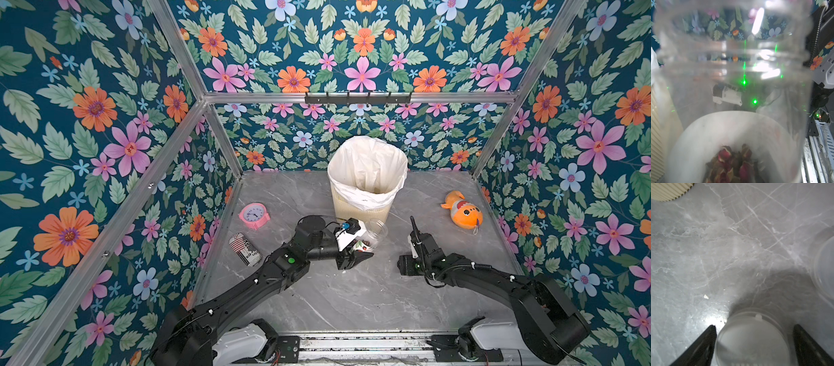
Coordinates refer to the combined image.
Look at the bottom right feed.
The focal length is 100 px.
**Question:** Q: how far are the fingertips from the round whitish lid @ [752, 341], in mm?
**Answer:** 21

